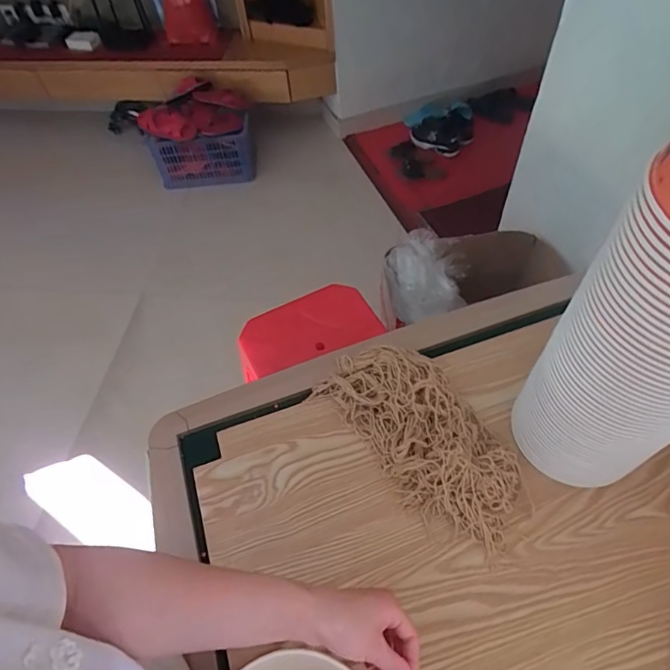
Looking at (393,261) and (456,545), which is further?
(393,261)

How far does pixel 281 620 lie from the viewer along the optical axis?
0.380 meters

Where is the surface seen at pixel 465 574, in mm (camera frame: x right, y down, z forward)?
(157, 289, 553)

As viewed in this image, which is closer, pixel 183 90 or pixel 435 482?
pixel 435 482

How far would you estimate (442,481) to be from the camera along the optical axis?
571 mm

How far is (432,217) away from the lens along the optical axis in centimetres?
205.3

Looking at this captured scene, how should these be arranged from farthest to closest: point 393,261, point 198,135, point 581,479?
point 198,135
point 393,261
point 581,479

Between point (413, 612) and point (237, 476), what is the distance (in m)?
0.281

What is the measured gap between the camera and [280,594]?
0.388 meters

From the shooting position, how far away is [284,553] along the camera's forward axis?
22.90 inches

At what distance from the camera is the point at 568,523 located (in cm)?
57.7

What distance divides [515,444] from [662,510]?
18.7 centimetres

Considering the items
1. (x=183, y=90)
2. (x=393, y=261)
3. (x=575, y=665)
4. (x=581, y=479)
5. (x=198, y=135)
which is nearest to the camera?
(x=575, y=665)

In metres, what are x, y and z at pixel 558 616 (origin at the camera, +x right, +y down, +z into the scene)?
(0.255, 0.322, 0.522)

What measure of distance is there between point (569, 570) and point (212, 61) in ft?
7.890

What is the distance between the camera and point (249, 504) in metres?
0.619

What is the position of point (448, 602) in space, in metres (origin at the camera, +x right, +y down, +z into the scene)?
(0.133, 0.314, 0.538)

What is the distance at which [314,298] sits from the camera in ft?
3.505

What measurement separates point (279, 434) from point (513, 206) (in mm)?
950

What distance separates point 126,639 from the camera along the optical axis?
358 millimetres

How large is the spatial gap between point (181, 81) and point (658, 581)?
2608 mm

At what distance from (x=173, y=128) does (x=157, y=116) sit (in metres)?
0.167

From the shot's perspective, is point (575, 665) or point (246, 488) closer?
point (575, 665)
